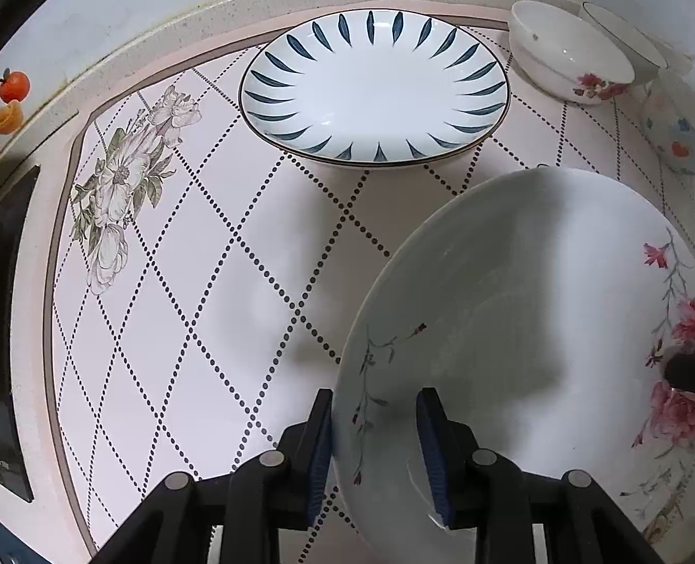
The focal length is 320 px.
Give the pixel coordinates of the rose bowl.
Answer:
(566, 51)

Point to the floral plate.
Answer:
[529, 323]

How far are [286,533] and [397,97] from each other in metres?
0.34

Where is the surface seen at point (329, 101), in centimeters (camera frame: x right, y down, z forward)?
(-1.7, -15.0, 23.6)

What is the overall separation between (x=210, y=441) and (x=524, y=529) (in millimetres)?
195

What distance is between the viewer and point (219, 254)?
211 mm

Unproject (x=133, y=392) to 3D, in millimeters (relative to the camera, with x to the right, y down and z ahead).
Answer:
(-164, 78, 193)

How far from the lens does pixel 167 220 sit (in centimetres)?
22.6

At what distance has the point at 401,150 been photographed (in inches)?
8.31

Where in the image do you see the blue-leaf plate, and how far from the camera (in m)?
[372, 94], 0.236 m

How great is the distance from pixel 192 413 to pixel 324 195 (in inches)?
6.84

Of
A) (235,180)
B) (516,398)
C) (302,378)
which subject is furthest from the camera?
(235,180)

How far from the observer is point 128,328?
206 millimetres

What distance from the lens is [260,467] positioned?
0.07 meters

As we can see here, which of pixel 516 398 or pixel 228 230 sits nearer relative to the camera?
pixel 516 398

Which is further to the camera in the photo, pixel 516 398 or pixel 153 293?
pixel 153 293

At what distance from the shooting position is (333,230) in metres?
0.21

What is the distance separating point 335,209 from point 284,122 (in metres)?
0.08

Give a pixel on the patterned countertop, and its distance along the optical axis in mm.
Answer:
(188, 298), 205 mm

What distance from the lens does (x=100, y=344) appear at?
20.6 centimetres

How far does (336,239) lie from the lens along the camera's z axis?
20.5cm
